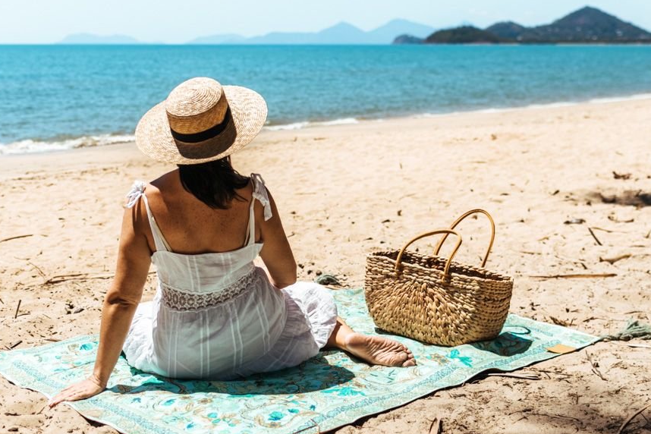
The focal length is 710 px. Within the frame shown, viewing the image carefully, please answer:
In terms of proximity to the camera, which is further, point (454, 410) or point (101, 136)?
point (101, 136)

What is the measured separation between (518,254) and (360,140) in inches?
255

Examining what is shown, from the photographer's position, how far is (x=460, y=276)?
3.79m

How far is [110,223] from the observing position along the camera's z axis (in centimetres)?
691

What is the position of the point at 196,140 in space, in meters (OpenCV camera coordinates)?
(-0.54, -0.32, 2.99)

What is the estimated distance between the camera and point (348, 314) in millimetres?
4505

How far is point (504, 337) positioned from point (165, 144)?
2181mm

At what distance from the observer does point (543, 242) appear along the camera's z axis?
5.81 meters

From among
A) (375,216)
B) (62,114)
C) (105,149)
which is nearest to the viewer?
(375,216)

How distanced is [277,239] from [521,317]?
185 centimetres

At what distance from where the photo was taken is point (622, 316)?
4352 millimetres

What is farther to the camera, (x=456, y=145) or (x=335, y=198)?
(x=456, y=145)

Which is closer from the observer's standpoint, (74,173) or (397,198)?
(397,198)

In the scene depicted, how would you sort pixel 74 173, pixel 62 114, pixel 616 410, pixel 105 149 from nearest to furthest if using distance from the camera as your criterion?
pixel 616 410 < pixel 74 173 < pixel 105 149 < pixel 62 114

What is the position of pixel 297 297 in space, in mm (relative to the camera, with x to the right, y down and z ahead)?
(-146, 424, 3757)

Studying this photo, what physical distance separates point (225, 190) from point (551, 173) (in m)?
6.06

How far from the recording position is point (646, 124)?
11972 millimetres

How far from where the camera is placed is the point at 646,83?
107 ft

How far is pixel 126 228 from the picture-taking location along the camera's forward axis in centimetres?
307

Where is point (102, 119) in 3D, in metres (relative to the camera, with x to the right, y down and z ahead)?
(-5.97, -2.62, 19.05)

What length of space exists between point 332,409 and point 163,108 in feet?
5.05

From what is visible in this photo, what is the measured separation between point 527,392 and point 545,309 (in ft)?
4.54

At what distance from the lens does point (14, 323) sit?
4401mm
